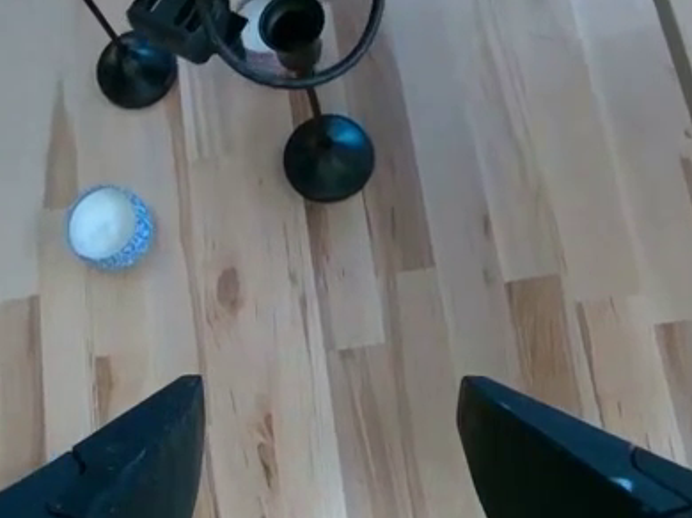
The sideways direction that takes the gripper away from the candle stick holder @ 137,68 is right.
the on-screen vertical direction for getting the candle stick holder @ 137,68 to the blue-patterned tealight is down
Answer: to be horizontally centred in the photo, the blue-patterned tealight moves right.
